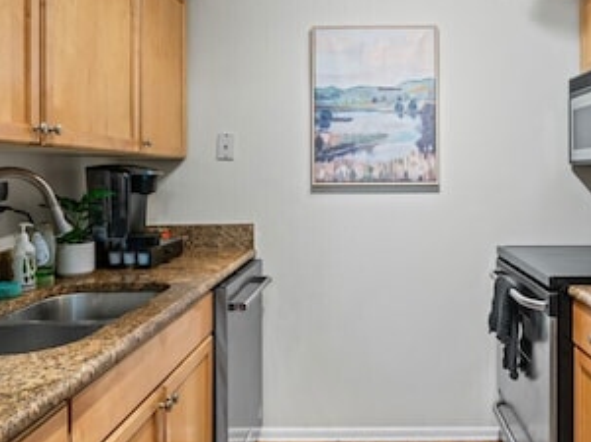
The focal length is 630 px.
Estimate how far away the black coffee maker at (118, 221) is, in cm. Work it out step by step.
Opposite edges: (122, 163), (122, 265)
True size ≈ 39.2 cm
Size in pixels = 265 - 163 = 102 px
Distance from the camera = focal length * true size / size in pixels = 630 * 39.2 / 102 = 242.1 cm
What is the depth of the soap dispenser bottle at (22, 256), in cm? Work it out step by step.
Opposite edges: (21, 223), (25, 290)
True size ≈ 20.9 cm
Size in pixels = sqrt((25 - 21)^2 + (290 - 223)^2) = 67 px
Distance from the camera = focal length * true size / size in pixels = 630 * 20.9 / 67 = 196.5 cm
